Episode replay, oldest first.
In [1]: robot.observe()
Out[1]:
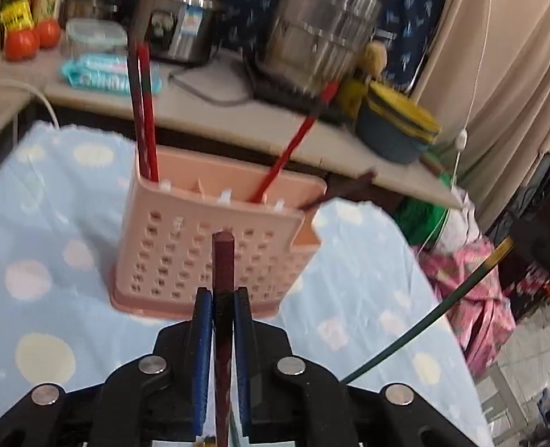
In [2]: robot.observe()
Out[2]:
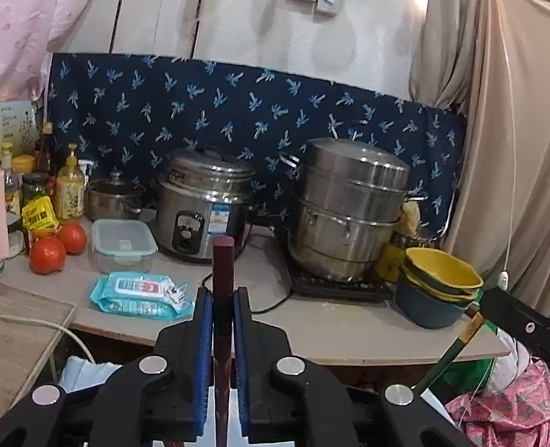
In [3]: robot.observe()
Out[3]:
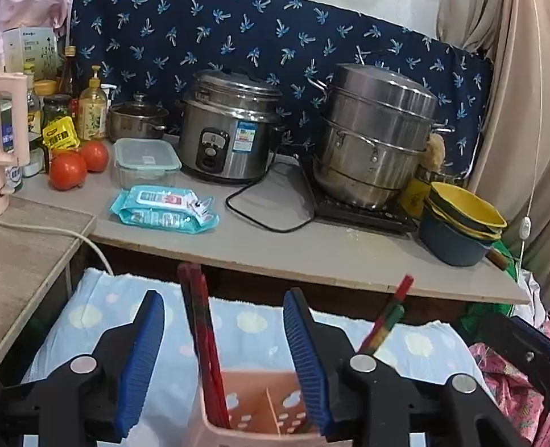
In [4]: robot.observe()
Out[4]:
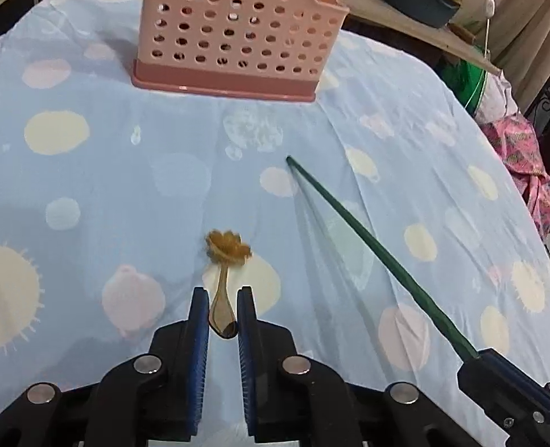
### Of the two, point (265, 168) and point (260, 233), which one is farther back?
point (265, 168)

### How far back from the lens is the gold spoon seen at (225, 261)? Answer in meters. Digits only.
0.206

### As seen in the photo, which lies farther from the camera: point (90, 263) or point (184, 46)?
point (184, 46)

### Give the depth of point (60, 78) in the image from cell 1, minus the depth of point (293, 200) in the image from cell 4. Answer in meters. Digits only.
0.299

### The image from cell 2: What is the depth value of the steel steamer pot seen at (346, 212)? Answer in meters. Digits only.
0.788

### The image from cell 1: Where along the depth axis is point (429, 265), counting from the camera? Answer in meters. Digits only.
1.019

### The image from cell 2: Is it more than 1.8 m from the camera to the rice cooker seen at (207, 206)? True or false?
False.

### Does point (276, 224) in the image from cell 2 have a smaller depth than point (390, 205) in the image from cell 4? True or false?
False.

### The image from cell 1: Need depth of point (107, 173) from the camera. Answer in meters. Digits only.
0.431

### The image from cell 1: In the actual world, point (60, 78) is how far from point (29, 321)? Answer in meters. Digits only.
0.527

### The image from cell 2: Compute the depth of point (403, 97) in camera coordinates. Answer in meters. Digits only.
1.211

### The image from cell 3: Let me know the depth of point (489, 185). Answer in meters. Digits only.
1.080

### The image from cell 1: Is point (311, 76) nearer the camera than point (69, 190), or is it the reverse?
point (69, 190)

